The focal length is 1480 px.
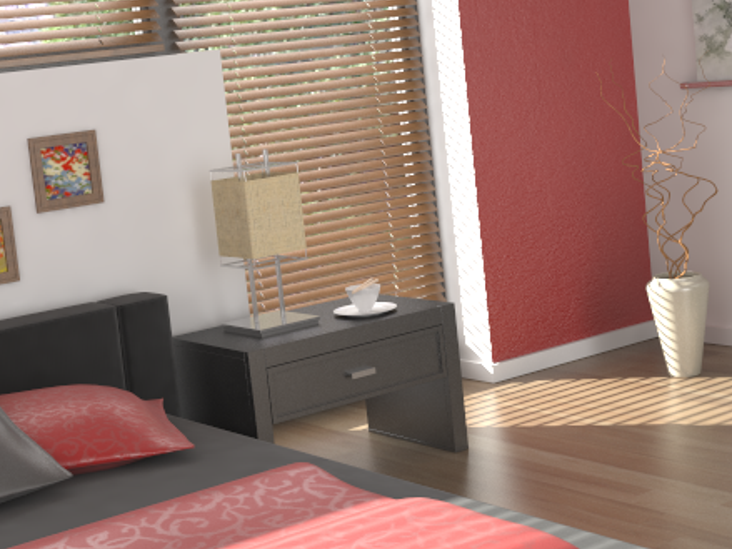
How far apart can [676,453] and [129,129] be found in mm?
1712

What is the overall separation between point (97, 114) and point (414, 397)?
1.23 m

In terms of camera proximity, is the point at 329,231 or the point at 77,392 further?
the point at 329,231

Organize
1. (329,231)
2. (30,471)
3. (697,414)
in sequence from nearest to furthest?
(30,471) < (697,414) < (329,231)

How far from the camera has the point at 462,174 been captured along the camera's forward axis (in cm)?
499

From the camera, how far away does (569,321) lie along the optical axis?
525cm

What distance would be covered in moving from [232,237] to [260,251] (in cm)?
10

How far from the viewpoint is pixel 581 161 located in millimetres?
5244

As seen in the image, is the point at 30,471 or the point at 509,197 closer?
the point at 30,471

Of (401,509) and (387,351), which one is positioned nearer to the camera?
(401,509)

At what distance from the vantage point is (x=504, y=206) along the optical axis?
5.04 metres

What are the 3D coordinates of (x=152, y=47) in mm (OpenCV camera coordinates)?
(-635, -676, 4351)

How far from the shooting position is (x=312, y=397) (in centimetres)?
392

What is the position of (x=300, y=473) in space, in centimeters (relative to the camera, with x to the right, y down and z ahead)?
(-13, 39, 290)

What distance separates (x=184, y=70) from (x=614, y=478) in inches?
63.0

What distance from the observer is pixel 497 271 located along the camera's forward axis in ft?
16.5

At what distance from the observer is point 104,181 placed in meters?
3.99

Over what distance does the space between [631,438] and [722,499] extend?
608 mm

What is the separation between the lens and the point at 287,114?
4681 millimetres

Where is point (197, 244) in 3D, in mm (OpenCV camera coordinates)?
(-480, -85, 4187)

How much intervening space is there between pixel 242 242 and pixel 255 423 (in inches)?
19.6

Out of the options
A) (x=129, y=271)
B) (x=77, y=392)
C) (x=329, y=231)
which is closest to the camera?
(x=77, y=392)

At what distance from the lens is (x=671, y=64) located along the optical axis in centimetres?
525
